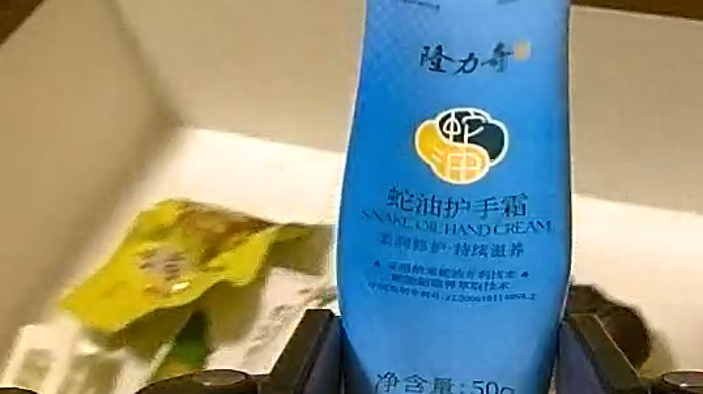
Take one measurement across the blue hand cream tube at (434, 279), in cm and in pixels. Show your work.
Physical size: about 3.6 cm
Endpoints: (335, 279), (568, 280)
Apparent size = sqrt((568 - 335)^2 + (280 - 279)^2) = 233 px
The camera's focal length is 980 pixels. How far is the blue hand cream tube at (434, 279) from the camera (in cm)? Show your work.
Distance = focal length * physical size / apparent size = 980 * 3.6 / 233 = 15.1 cm
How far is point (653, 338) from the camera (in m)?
0.366
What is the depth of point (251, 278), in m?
0.371
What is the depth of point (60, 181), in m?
0.442
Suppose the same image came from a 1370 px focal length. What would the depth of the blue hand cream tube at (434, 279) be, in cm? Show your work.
Distance = focal length * physical size / apparent size = 1370 * 3.6 / 233 = 21.2 cm
